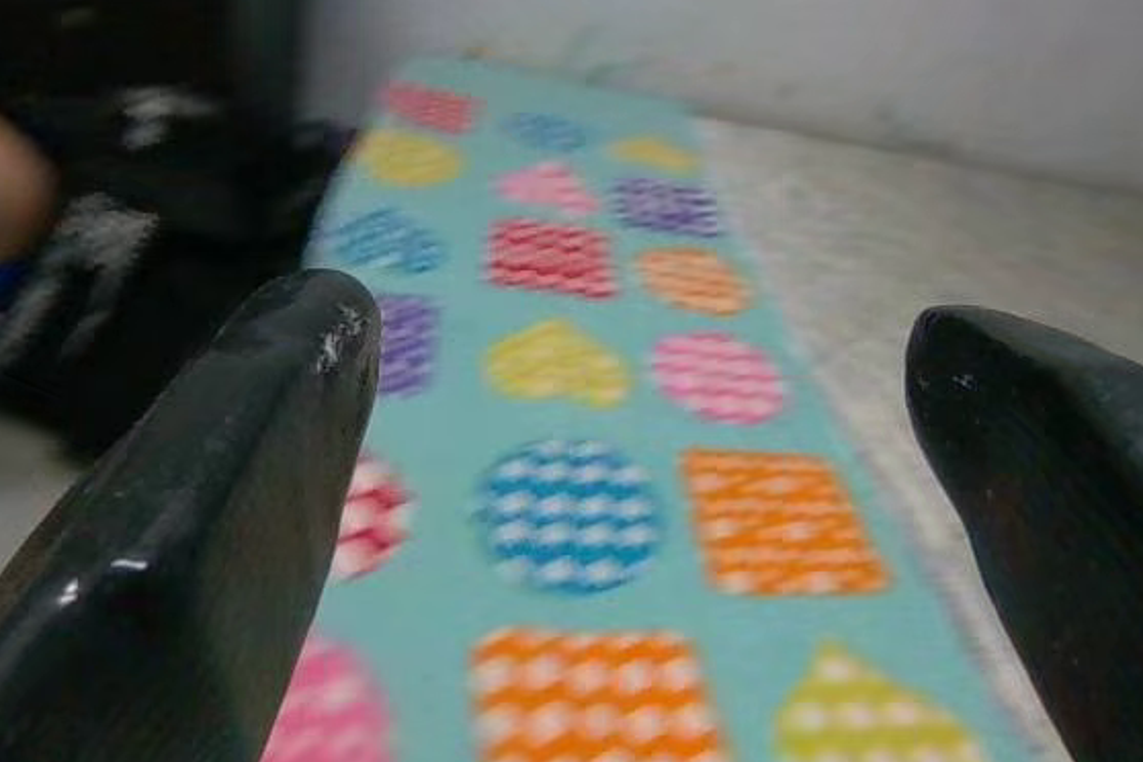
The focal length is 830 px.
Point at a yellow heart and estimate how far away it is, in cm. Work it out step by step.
Location: (547, 359)
Opposite edges: (488, 353), (623, 368)
Apparent size = sqrt((623 - 488)^2 + (368 - 353)^2) = 136 px
Physical size ≈ 12.0 cm
Distance = focal length * physical size / apparent size = 830 * 12.0 / 136 = 73.2 cm
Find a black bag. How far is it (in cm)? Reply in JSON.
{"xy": [187, 205], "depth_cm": 98.9}
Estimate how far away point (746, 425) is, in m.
0.713
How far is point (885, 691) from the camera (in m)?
0.508
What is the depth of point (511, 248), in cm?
87.2
